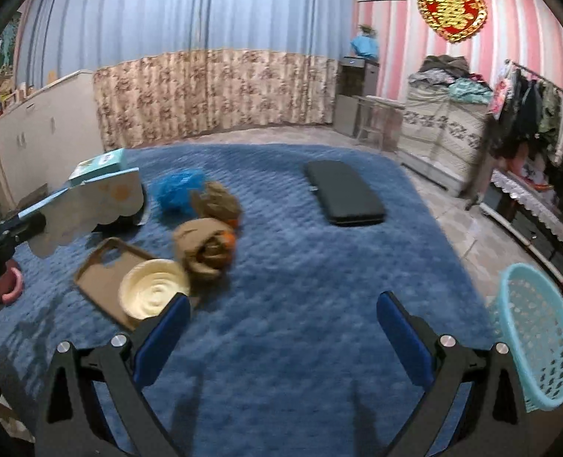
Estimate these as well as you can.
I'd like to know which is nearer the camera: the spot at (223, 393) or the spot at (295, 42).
It looks like the spot at (223, 393) is nearer.

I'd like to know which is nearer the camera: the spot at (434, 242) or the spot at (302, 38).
It looks like the spot at (434, 242) is nearer.

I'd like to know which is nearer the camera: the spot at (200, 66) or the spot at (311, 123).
It looks like the spot at (200, 66) is nearer.

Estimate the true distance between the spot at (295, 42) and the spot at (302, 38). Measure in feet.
That's roughly 0.3 feet.

